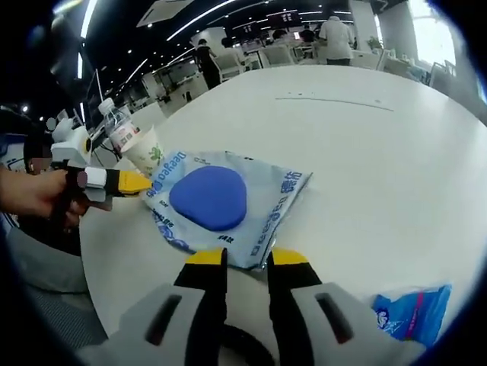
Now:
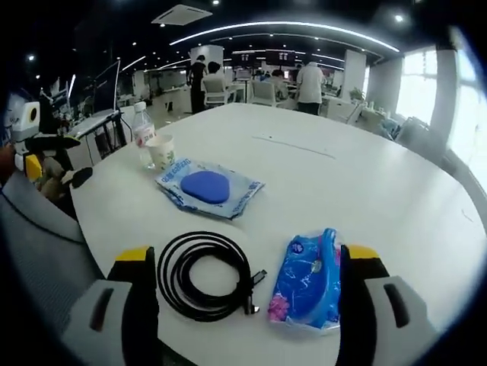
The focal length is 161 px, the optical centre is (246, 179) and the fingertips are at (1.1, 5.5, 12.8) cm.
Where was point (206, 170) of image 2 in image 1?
[207, 165]
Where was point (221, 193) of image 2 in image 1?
[231, 207]
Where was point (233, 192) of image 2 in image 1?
[254, 202]
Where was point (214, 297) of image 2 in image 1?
out of view
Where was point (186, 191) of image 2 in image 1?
[177, 210]
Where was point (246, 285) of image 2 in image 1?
out of view
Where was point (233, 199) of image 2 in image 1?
[253, 217]
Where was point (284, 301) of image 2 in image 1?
out of view
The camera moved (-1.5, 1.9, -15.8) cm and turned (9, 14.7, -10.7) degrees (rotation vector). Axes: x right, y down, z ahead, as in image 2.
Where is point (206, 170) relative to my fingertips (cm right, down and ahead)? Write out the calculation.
Match in image 1: (207, 165)
Lens distortion: small
Corrected for the turn = (207, 165) rotated by (-9, -14.7, 10.7) degrees = (161, 178)
Disparity in x = 161 − 206 = -45 px
Pixels from centre = 161 − 246 = -85 px
Depth = (focal length × move right − pixels from centre × move ahead) ÷ disparity = (161 × (-1.5) − (-85) × (-15.8)) ÷ (-45) = (-241.5 − 1343) ÷ (-45) = -1584.5 ÷ (-45) = 35.2 cm
Right of the camera ≈ -8.9 cm
Down from the camera ≈ -2.1 cm
From the fingertips = (right, down, depth) − fingertips = (-8.9, -2.1, 35.2) − (1.1, 5.5, 12.8) = (-10.0, -7.6, 22.4) cm
Would the fingertips close on that exact spot? no
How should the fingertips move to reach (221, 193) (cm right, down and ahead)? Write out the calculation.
Match in image 1: (231, 207)
Lens distortion: small
Corrected for the turn = (231, 207) rotated by (-9, -14.7, 10.7) degrees = (178, 229)
Disparity in x = 178 − 221 = -43 px
Pixels from centre = 178 − 246 = -68 px
Depth = (focal length × move right − pixels from centre × move ahead) ÷ disparity = (161 × (-1.5) − (-68) × (-15.8)) ÷ (-43) = (-241.5 − 1074.4) ÷ (-43) = -1315.9 ÷ (-43) = 30.6 cm
Right of the camera = (x − centre x) × depth ÷ focal length = (221 − 246) × 30.6 ÷ 161 = -4.8 cm
Down from the camera = (y − centre y) × depth ÷ focal length = (193 − 179) × 30.6 ÷ 161 = 2.7 cm
From the fingertips = (right, down, depth) − fingertips = (-4.8, 2.7, 30.6) − (1.1, 5.5, 12.8) = (-5.9, -2.8, 17.8) cm
Would the fingertips close on that exact spot? no
